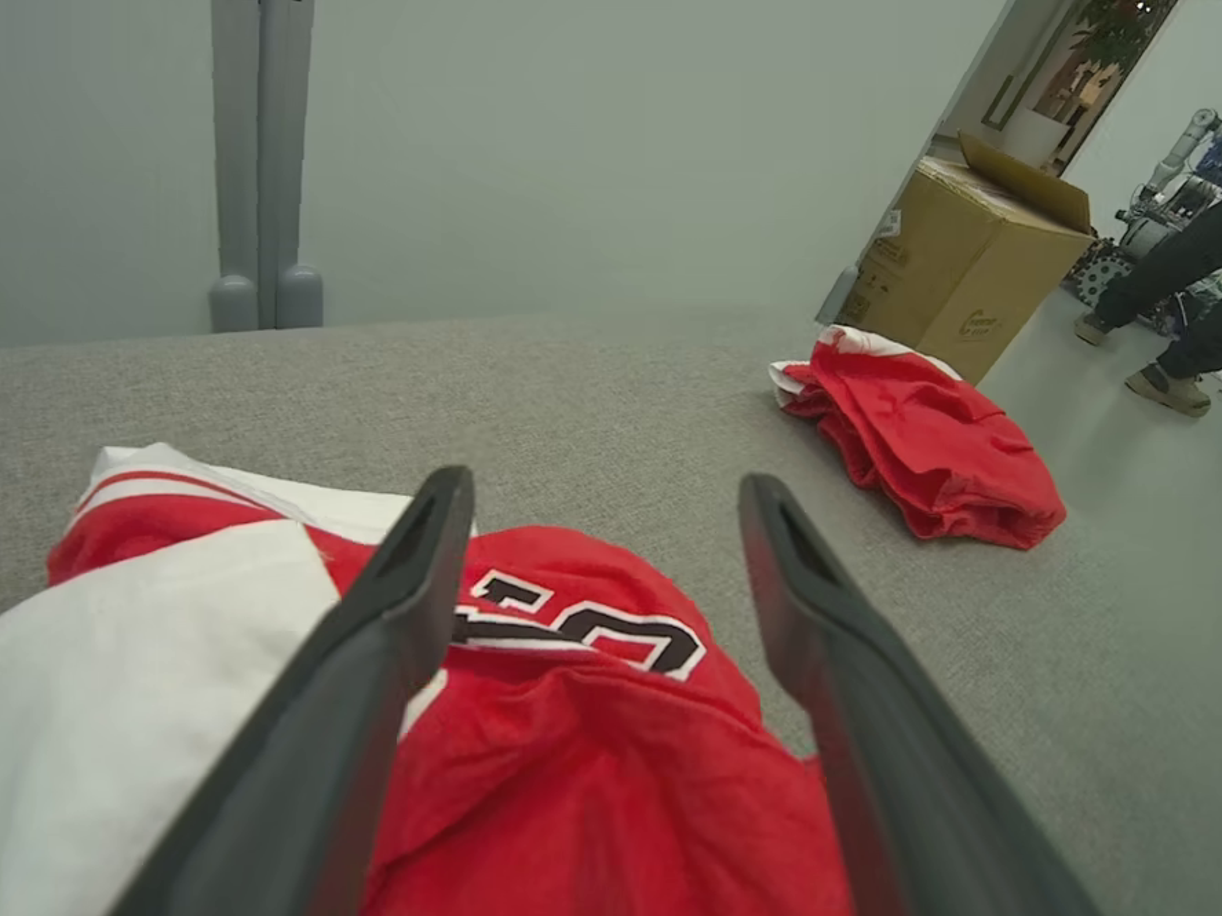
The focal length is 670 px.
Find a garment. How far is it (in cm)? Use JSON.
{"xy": [936, 449], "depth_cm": 33.9}
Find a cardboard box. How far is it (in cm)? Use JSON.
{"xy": [954, 284], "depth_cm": 99.9}
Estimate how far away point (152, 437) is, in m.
0.24
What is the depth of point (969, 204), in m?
0.96
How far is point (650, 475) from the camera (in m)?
0.31
